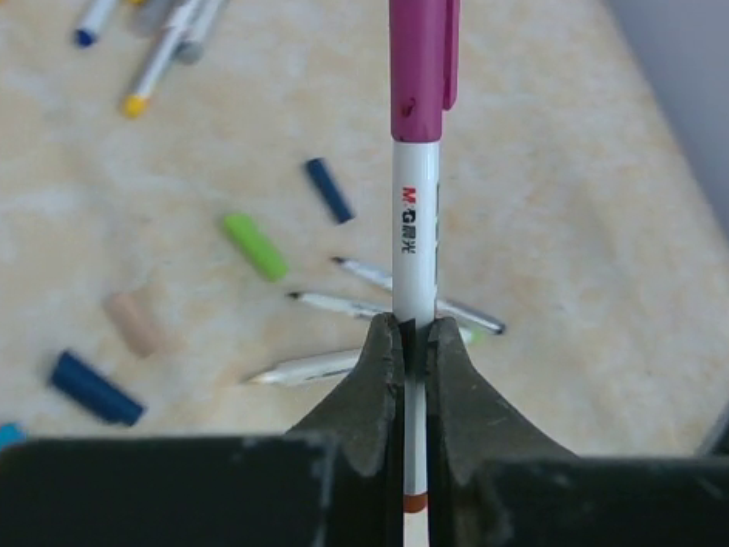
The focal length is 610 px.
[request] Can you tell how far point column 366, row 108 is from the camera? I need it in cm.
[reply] It's 41.2 centimetres away.
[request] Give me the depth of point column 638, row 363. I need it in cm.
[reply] About 50.4 centimetres.
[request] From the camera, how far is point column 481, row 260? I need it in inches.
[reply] About 17.0 inches.
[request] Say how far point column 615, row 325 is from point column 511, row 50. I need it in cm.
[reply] I'd say 26.6 centimetres.
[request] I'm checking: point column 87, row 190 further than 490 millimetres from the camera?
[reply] No.
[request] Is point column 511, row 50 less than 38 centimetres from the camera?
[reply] No.
